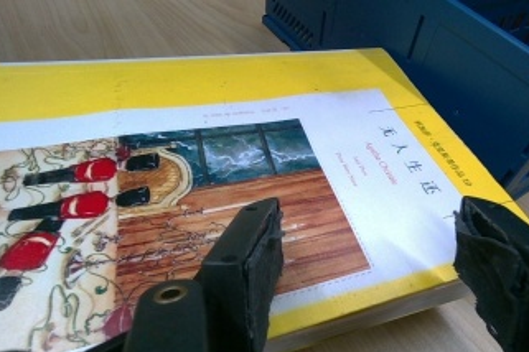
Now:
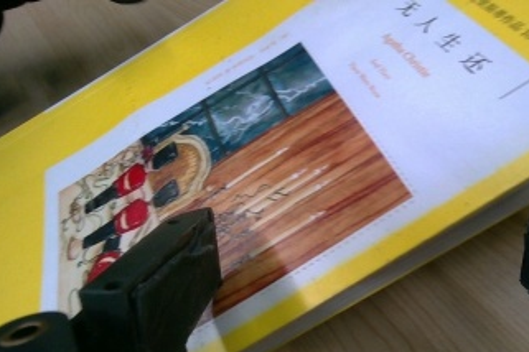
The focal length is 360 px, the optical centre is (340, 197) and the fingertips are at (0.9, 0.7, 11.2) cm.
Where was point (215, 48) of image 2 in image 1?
[219, 89]
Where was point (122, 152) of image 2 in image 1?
[93, 141]
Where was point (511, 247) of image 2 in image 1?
[408, 340]
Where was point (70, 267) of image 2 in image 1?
out of view
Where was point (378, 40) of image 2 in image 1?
[362, 144]
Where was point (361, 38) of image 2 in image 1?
[350, 137]
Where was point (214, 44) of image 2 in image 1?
[219, 86]
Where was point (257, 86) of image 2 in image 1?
[253, 139]
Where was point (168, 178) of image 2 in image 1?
[141, 183]
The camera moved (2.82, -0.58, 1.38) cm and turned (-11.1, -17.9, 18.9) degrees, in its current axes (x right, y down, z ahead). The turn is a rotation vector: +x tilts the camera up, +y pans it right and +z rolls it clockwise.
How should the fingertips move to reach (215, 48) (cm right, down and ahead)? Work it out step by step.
Match in image 1: (219, 89)
Lens distortion: small
With the camera's turn undone = (219, 89) rotated by (11.1, 17.9, -18.9) degrees = (291, 47)
Parallax in x = 291 - 215 = 76 px
Pixels from centre = 291 - 340 = -49 px
Depth = (focal length * move right - pixels from centre * move ahead) / parallax = (360 * 2.82 - (-49) * 1.38) / 76 = (1015.2 - (-67.62)) / 76 = 1082.82 / 76 = 14.2 cm
Right of the camera = (x - centre x) * depth / focal length = (215 - 340) * 14.2 / 360 = -4.9 cm
Down from the camera = (y - centre y) * depth / focal length = (48 - 197) * 14.2 / 360 = -5.9 cm
From the fingertips = (right, down, depth) - fingertips = (-4.9, -5.9, 14.2) - (0.9, 0.7, 11.2) = (-5.8, -6.6, 3.0) cm
If I closed now, would that point be between the fingertips? no
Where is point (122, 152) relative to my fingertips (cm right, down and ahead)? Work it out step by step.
Match in image 1: (93, 141)
Lens distortion: small
With the camera's turn undone = (93, 141) rotated by (11.1, 17.9, -18.9) degrees = (213, 139)
Parallax in x = 213 - 122 = 91 px
Pixels from centre = 213 - 340 = -127 px
Depth = (focal length * move right - pixels from centre * move ahead) / parallax = (360 * 2.82 - (-127) * 1.38) / 91 = (1015.2 - (-175.26)) / 91 = 1190.46 / 91 = 13.1 cm
Right of the camera = (x - centre x) * depth / focal length = (122 - 340) * 13.1 / 360 = -7.9 cm
Down from the camera = (y - centre y) * depth / focal length = (152 - 197) * 13.1 / 360 = -1.6 cm
From the fingertips = (right, down, depth) - fingertips = (-7.9, -1.6, 13.1) - (0.9, 0.7, 11.2) = (-8.8, -2.3, 1.9) cm
If I closed now, would that point be between the fingertips? no
